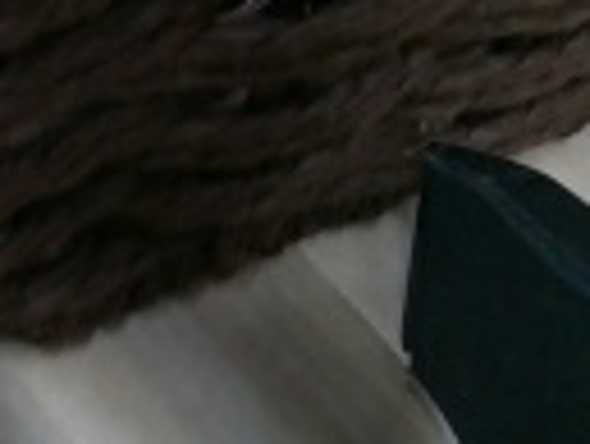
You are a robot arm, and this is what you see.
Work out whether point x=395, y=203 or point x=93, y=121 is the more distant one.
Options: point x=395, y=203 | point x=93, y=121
point x=395, y=203
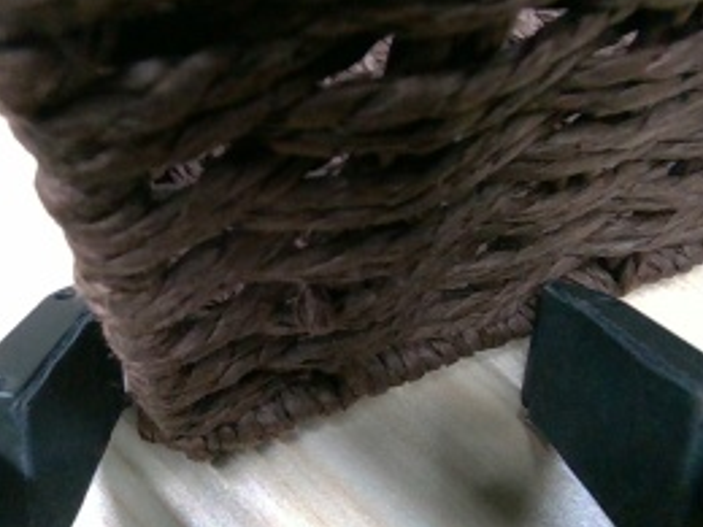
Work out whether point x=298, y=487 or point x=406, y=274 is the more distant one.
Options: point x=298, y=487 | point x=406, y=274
point x=298, y=487
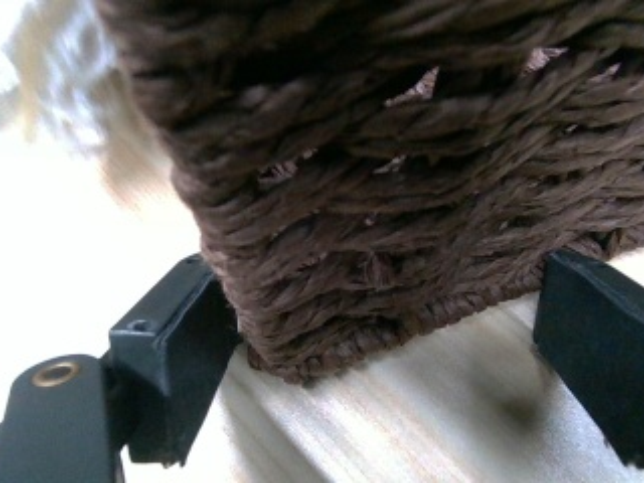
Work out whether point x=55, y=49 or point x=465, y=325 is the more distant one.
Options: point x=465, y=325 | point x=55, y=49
point x=55, y=49
